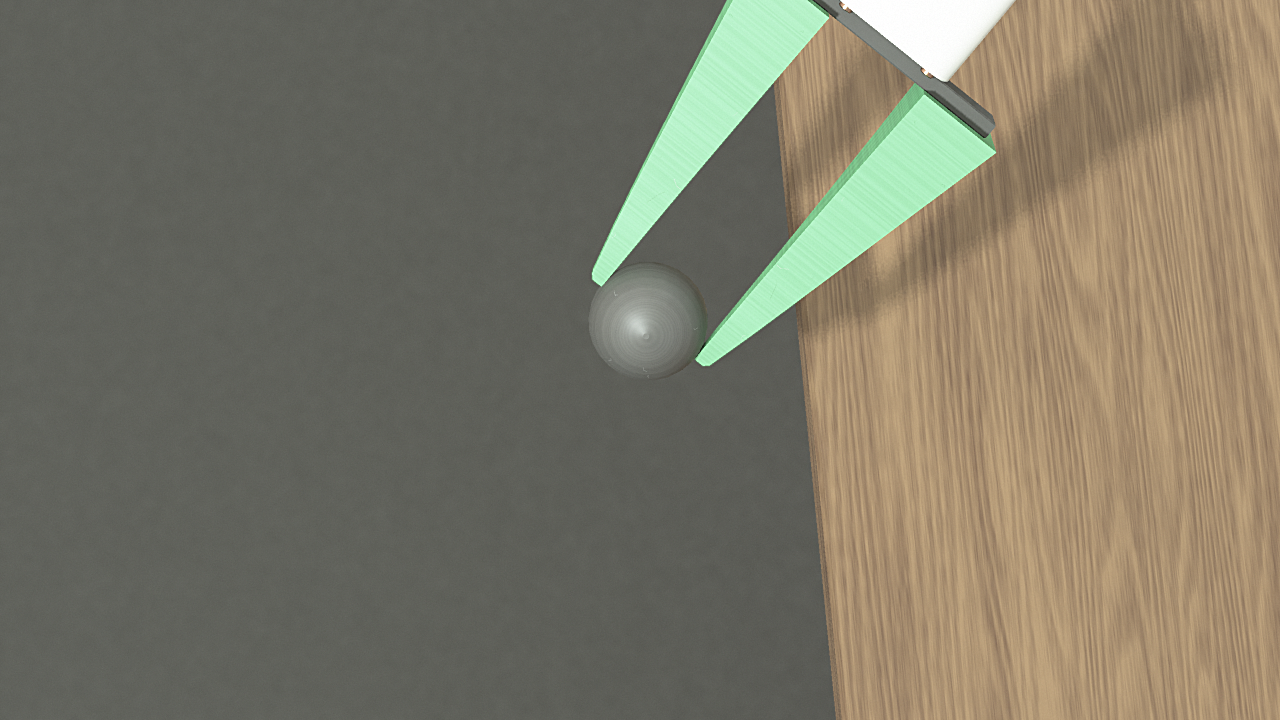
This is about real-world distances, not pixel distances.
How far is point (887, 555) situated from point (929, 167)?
0.678ft

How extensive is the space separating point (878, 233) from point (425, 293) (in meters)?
0.83

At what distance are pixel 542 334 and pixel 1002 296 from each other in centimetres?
66.0

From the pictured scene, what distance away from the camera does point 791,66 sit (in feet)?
4.25

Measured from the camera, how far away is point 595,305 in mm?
1125

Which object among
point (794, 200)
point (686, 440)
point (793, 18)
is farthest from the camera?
point (686, 440)

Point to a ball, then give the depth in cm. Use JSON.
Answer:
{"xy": [648, 321], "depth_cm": 111.3}

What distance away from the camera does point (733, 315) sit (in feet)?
3.70

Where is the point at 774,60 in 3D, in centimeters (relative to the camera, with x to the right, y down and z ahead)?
(4.3, -9.7, 109.6)

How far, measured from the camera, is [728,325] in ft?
3.70

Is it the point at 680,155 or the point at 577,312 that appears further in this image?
the point at 577,312

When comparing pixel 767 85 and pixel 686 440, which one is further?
pixel 686 440

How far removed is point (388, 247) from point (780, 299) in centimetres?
81.9

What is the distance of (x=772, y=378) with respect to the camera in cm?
190.8

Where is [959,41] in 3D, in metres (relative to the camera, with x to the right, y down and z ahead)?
(0.103, -0.103, 1.092)

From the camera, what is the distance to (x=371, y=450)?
189.6 centimetres

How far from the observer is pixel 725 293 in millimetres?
1917

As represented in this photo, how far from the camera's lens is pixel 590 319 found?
112.8 cm
